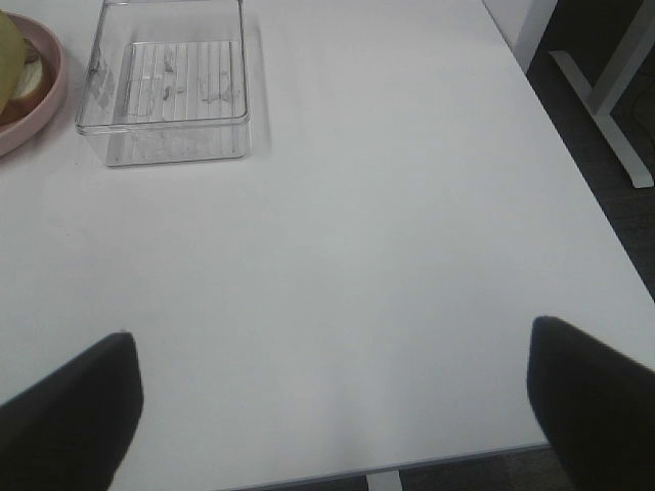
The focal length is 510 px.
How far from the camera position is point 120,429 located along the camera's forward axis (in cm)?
10.9

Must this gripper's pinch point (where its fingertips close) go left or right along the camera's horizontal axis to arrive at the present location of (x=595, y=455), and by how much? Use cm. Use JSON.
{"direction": "right", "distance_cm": 4.9}

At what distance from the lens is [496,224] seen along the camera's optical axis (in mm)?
413

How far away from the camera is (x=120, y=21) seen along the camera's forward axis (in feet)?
1.684

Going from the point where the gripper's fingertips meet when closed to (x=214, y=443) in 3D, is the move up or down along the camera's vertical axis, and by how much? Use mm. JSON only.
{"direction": "down", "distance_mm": 99}

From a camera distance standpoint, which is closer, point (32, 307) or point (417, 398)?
point (417, 398)

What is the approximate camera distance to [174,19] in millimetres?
526

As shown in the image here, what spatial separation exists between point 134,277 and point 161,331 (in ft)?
0.163

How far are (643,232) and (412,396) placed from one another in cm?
116.8

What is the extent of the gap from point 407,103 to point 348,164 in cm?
9.9

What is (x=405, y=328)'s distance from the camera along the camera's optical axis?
1.177ft

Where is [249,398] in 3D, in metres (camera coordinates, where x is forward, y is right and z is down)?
(0.328, -0.050, 0.109)

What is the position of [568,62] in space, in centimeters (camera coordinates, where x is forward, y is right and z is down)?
(161.2, 75.1, -51.5)

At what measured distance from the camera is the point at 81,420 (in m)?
0.094

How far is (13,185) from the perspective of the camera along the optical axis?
420 millimetres

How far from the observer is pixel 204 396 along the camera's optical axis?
32.8 centimetres

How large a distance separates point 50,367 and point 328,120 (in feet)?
0.978

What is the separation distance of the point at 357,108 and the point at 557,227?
20.6 cm

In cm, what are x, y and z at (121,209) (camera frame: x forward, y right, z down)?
(41.0, -16.4, -1.5)

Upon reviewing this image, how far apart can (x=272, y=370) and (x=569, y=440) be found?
25.4cm

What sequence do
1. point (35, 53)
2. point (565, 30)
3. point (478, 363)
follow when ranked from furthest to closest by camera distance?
1. point (565, 30)
2. point (35, 53)
3. point (478, 363)

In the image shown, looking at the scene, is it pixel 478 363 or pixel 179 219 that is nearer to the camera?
pixel 478 363

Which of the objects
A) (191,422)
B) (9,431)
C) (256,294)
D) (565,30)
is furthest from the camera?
(565,30)

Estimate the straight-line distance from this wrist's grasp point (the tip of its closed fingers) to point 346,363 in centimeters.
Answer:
23.1

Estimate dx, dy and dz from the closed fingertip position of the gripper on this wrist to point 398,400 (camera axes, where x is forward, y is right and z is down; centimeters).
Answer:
(21.0, 4.5, 8.0)

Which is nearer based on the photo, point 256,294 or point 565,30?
point 256,294

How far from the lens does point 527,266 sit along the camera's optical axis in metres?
0.392
